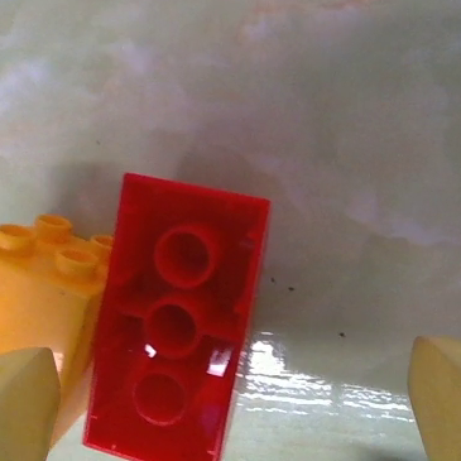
Question: If a zoomed-in crop is centered on the upside-down red lego at [174, 325] and I want it on the orange lego at [18, 299] instead, which way do I slide the crop, right or left?
Answer: left

Question: Splitting the picture with one vertical line so the orange lego at [18, 299] and the upside-down red lego at [174, 325] land on different sides, which side gets the orange lego at [18, 299]: right or left?
Answer: left

